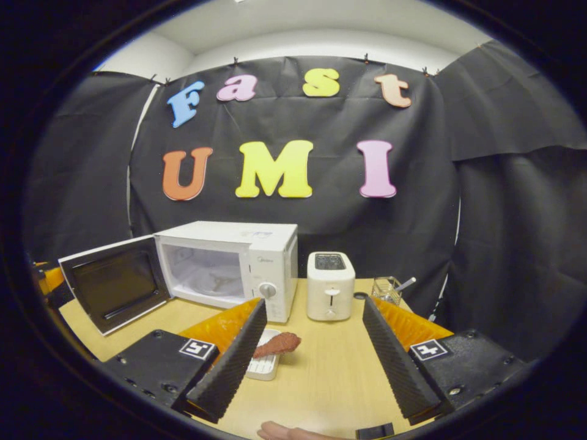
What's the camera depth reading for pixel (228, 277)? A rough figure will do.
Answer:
26 in
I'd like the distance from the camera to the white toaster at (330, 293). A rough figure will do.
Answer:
18 in
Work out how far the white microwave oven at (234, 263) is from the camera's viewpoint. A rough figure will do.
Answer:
30 in
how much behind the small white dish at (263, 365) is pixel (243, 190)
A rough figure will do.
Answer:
24 in
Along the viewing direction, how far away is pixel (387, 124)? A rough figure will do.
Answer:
30 in
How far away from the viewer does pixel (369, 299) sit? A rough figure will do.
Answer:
5 in
